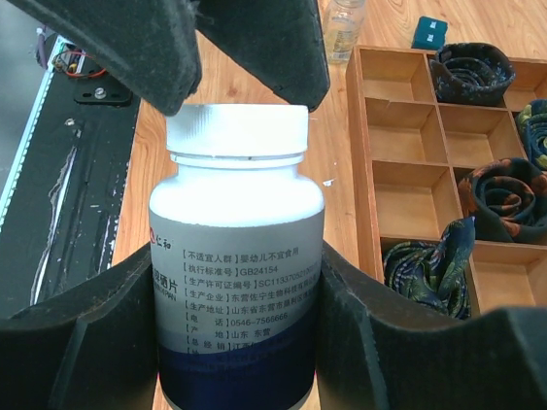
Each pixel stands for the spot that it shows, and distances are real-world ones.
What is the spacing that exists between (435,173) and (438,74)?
0.117 meters

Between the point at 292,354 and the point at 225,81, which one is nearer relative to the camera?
the point at 292,354

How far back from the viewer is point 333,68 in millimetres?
512

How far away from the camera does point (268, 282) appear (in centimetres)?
9.2

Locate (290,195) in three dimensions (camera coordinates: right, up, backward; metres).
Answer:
(0.004, 0.002, -0.092)

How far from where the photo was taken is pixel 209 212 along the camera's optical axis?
8.7 cm

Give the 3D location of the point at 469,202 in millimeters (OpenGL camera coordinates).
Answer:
(179, 2, -351)

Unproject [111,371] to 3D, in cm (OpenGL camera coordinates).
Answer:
(-3.5, -3.6, -8.1)

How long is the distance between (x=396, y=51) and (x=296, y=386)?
458mm

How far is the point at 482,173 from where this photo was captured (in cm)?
35.7

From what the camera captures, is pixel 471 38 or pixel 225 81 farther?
pixel 471 38

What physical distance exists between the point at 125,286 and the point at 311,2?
0.106 m

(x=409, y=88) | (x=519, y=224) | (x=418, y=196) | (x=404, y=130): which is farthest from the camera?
(x=409, y=88)

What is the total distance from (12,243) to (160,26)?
0.388 meters

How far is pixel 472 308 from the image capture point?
13.11 inches

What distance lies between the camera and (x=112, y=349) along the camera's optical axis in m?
0.081

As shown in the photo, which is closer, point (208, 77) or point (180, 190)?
point (180, 190)

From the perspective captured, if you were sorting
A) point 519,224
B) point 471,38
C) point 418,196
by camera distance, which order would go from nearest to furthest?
point 519,224, point 418,196, point 471,38

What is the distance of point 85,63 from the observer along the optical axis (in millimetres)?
477

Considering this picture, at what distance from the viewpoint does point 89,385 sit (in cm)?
7.1

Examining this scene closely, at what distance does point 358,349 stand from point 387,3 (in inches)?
25.18

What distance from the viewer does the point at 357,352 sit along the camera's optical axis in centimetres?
7.3

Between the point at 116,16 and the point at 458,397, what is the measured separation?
0.277 ft
